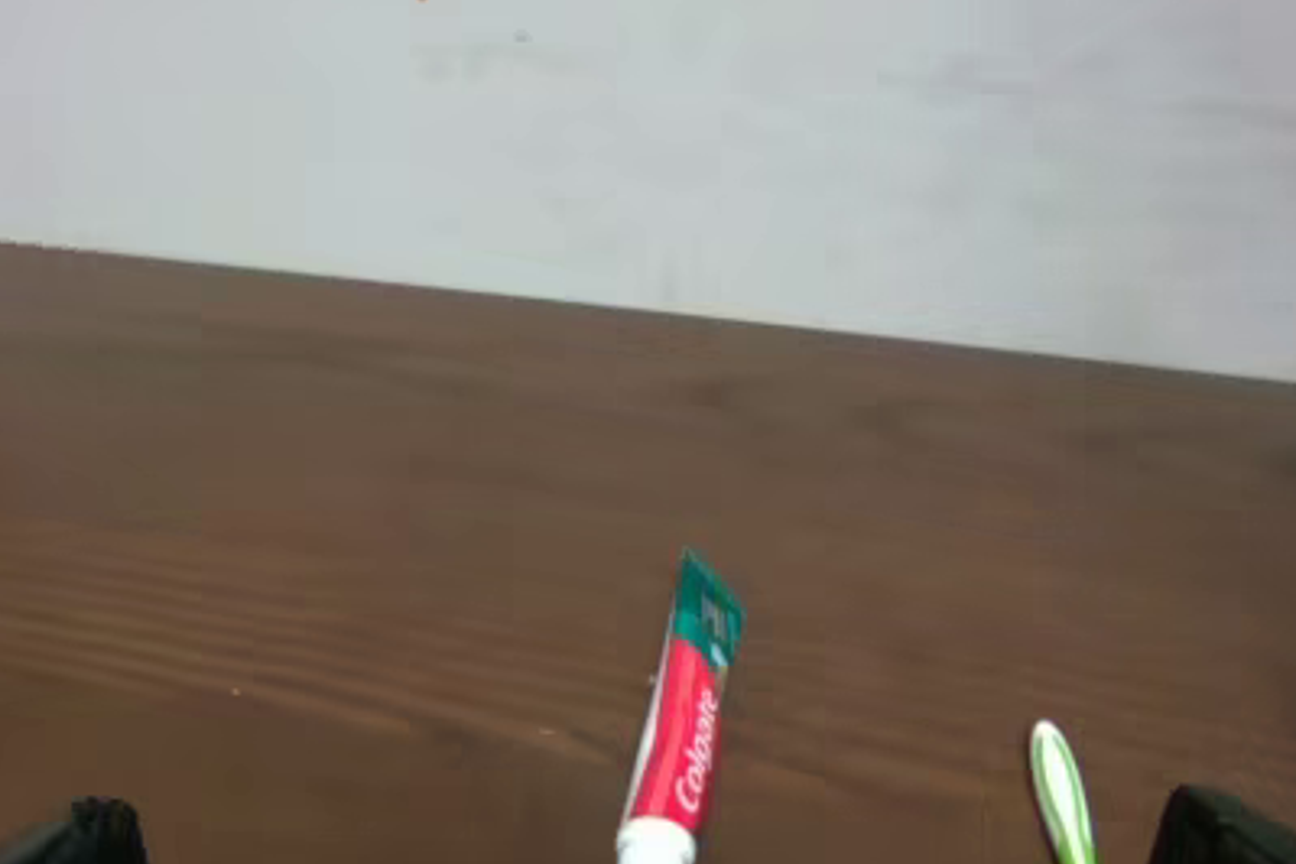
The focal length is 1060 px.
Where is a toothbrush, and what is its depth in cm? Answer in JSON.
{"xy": [1067, 842], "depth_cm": 29.9}
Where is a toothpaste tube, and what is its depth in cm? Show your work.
Pixel: (677, 745)
Edges: (641, 738), (716, 755)
Size in pixels = sqrt((716 - 641)**2 + (755 - 738)**2) = 77 px
True size ~ 2.2 cm
Distance from the camera = focal length * true size / size in pixels = 1060 * 2.2 / 77 = 30.3 cm
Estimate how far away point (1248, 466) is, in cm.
50.7
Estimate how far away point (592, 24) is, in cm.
54.2
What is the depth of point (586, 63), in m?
0.55
